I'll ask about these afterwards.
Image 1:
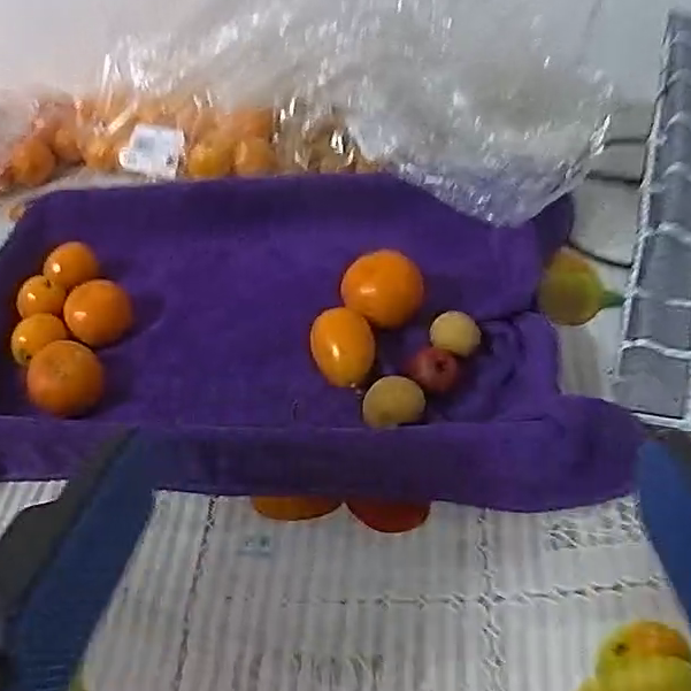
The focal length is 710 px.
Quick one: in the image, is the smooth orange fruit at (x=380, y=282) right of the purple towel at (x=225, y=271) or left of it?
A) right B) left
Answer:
A
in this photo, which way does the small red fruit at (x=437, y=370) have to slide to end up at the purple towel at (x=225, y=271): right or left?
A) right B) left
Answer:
B
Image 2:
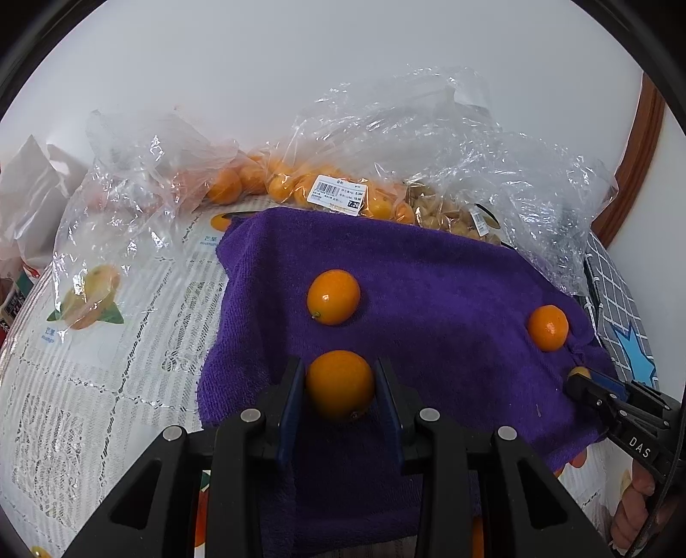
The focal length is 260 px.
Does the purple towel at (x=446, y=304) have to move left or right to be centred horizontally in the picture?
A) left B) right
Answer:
A
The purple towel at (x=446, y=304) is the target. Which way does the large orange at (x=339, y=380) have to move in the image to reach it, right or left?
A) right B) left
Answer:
A
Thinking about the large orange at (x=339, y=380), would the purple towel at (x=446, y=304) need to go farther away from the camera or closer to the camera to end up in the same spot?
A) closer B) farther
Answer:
A
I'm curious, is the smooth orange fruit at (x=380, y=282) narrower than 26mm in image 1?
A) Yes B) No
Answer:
B
